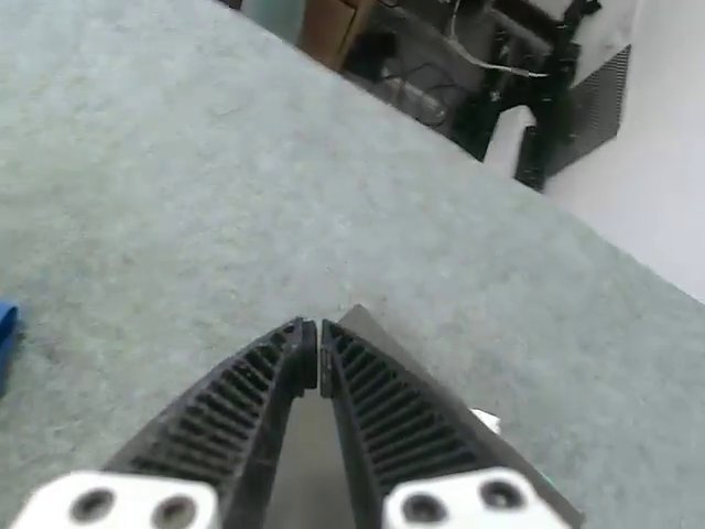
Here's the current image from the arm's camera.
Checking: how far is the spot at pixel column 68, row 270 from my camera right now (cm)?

32.2cm

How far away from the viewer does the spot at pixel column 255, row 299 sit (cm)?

35.2cm

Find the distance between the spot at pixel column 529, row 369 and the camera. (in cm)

40.0cm

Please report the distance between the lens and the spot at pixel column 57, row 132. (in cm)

34.7cm

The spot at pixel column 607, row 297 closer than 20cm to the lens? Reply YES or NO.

NO

